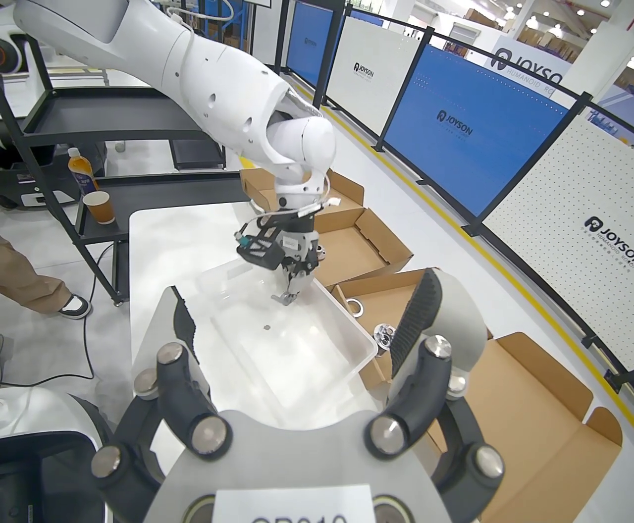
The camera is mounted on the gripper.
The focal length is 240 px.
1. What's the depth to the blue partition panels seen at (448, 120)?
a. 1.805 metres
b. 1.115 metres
a.
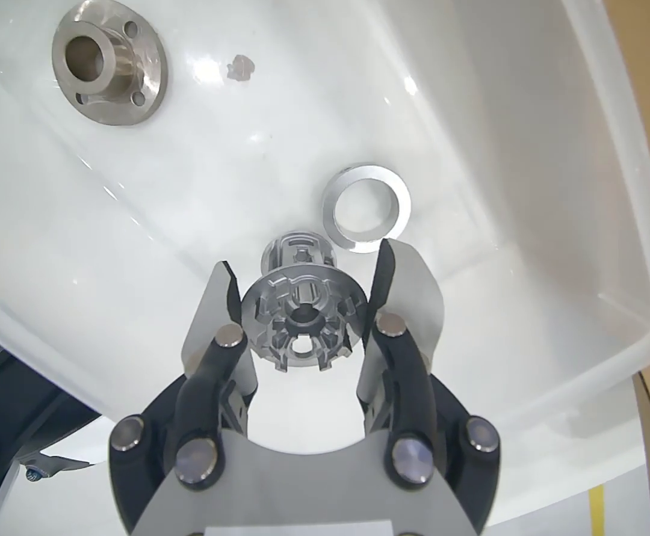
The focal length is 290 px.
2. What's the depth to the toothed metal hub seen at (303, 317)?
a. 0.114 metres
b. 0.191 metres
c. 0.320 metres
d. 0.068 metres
a.
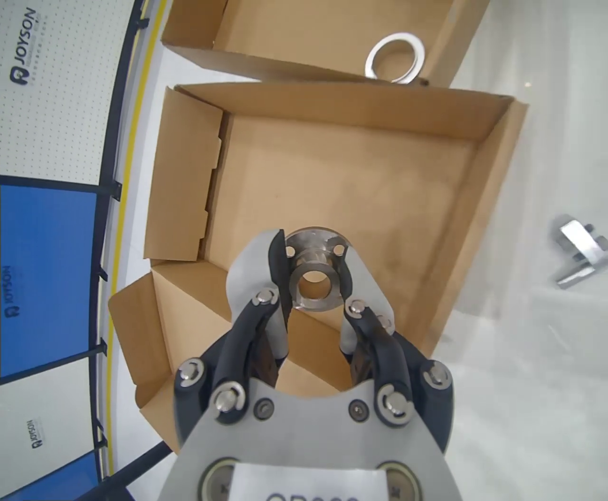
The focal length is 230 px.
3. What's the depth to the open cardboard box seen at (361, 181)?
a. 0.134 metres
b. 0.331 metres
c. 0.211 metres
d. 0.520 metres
c.
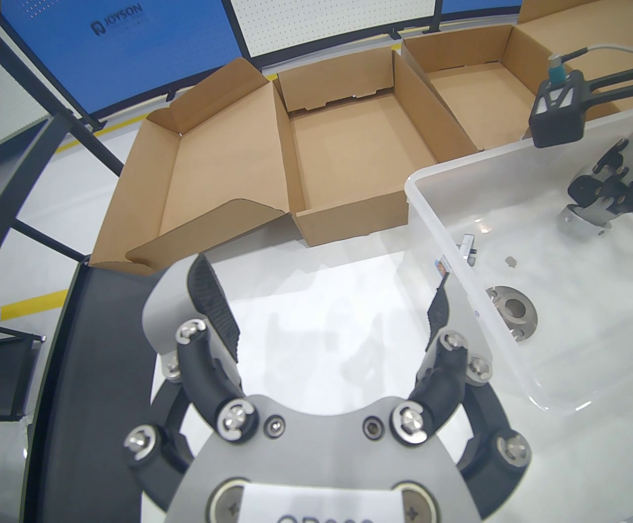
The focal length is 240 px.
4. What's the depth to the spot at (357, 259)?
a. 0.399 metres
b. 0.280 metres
b.
